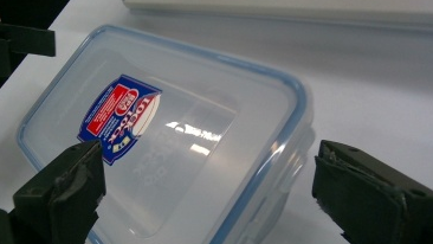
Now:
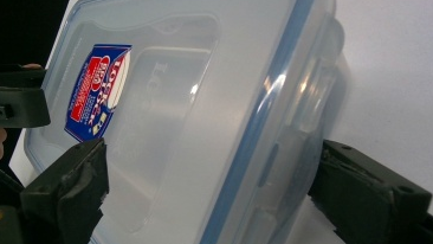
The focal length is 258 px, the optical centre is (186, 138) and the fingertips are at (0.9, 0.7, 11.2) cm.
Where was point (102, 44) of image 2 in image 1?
[131, 77]
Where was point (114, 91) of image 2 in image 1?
[140, 122]
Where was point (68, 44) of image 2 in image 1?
[87, 60]
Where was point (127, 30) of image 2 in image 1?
[158, 75]
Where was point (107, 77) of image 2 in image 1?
[133, 108]
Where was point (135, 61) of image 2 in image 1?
[164, 105]
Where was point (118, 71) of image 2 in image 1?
[147, 107]
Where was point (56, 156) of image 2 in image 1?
[53, 158]
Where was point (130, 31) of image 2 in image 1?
[162, 78]
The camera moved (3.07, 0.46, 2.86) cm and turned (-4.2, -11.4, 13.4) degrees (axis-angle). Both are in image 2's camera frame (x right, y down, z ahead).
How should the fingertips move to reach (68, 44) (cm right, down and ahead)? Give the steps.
In image 1: (87, 60)
Lens distortion: small
With the camera's turn undone = (87, 60) rotated by (4.2, 11.4, -13.4) degrees = (124, 63)
Disparity in x = 124 − 68 = 56 px
Pixels from centre = 124 − 186 = -62 px
Depth = (focal length × move right − pixels from centre × move ahead) ÷ disparity = (258 × 3.07 − (-62) × 2.86) ÷ 56 = (792.06 − (-177.32)) ÷ 56 = 969.38 ÷ 56 = 17.3 cm
Right of the camera = (x − centre x) × depth ÷ focal length = (68 − 186) × 17.3 ÷ 258 = -7.9 cm
Down from the camera = (y − centre y) × depth ÷ focal length = (44 − 138) × 17.3 ÷ 258 = -6.3 cm
Offset = (right, down, depth) − fingertips = (-7.9, -6.3, 17.3) − (0.9, 0.7, 11.2) = (-8.8, -7.0, 6.1) cm
Is that point where the fingertips would close? no
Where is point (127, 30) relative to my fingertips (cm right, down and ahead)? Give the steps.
In image 1: (158, 75)
Lens distortion: small
With the camera's turn undone = (158, 75) rotated by (4.2, 11.4, -13.4) degrees = (193, 58)
Disparity in x = 193 − 127 = 66 px
Pixels from centre = 193 − 186 = 7 px
Depth = (focal length × move right − pixels from centre × move ahead) ÷ disparity = (258 × 3.07 − 7 × 2.86) ÷ 66 = (792.06 − 20.02) ÷ 66 = 772.04 ÷ 66 = 11.7 cm
Right of the camera = (x − centre x) × depth ÷ focal length = (127 − 186) × 11.7 ÷ 258 = -2.7 cm
Down from the camera = (y − centre y) × depth ÷ focal length = (30 − 138) × 11.7 ÷ 258 = -4.9 cm
Offset = (right, down, depth) − fingertips = (-2.7, -4.9, 11.7) − (0.9, 0.7, 11.2) = (-3.6, -5.6, 0.5) cm
Is that point where the fingertips would close? no
